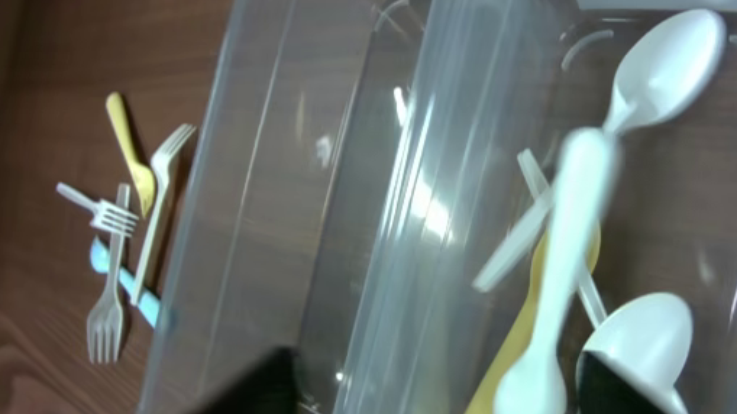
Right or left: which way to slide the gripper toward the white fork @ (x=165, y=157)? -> Left
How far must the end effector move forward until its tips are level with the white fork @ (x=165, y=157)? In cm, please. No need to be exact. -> About 31 centimetres
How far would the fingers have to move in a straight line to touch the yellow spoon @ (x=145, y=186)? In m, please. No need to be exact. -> About 0.43 metres
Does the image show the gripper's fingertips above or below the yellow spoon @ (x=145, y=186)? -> Below
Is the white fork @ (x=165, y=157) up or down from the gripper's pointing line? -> Down
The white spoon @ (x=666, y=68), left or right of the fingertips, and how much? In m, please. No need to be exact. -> Right: 0.10 metres
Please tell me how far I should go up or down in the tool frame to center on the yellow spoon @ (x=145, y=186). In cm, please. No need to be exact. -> Down: 10 centimetres
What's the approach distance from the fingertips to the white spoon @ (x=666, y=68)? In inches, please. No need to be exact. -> About 6 inches
